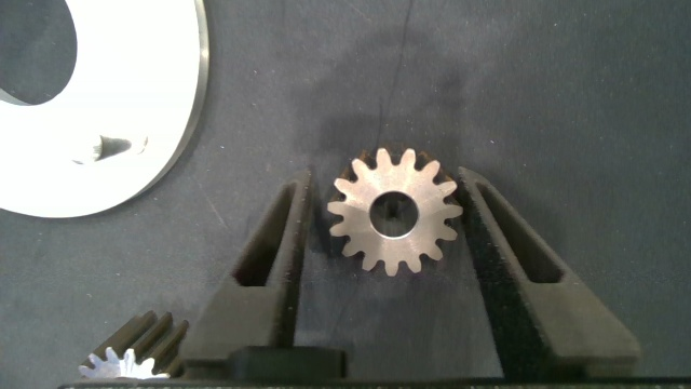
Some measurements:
- Estimate the true distance between the surface at [635, 136] and the surface at [554, 112]. (Unit: cm)
- 3.0cm
- Give an estimate of the distance between the gear at [394, 212] and the surface at [675, 136]. (Unit: cm)
- 10.0cm
- How far back from the lens is the surface at [309, 153], in cm?
- 13.3cm
- distance camera the surface at [675, 136]
(Unit: cm)
- 12.1cm
- The surface at [635, 136] — depth, in cm?
- 12.2cm
